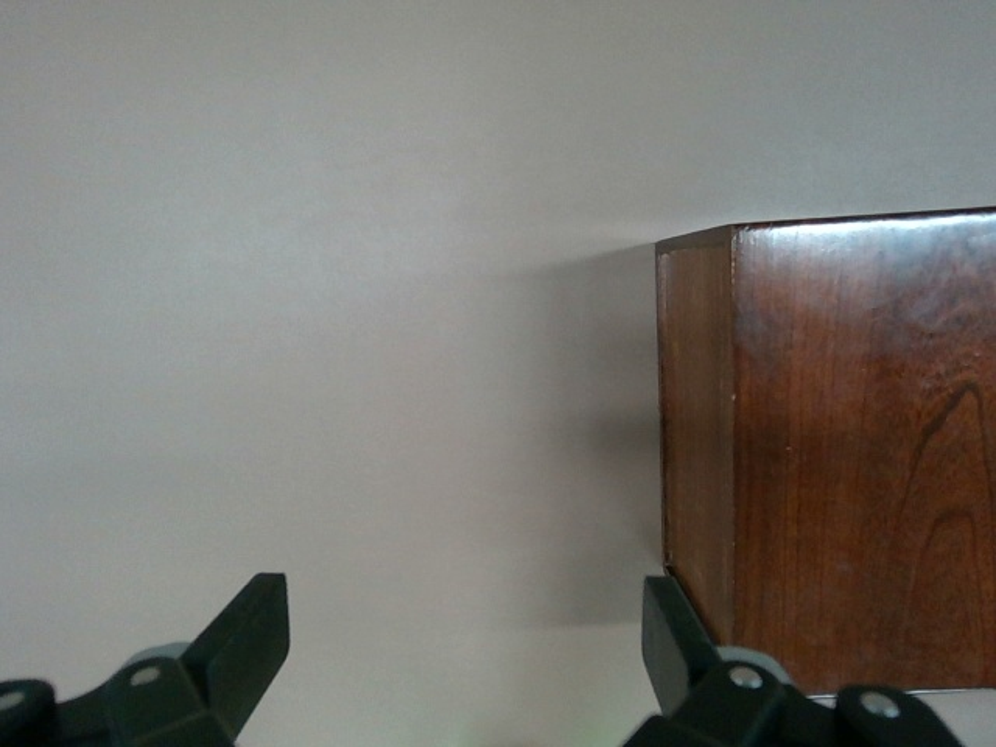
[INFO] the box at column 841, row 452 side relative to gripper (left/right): Right
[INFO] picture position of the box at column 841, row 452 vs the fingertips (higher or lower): Higher
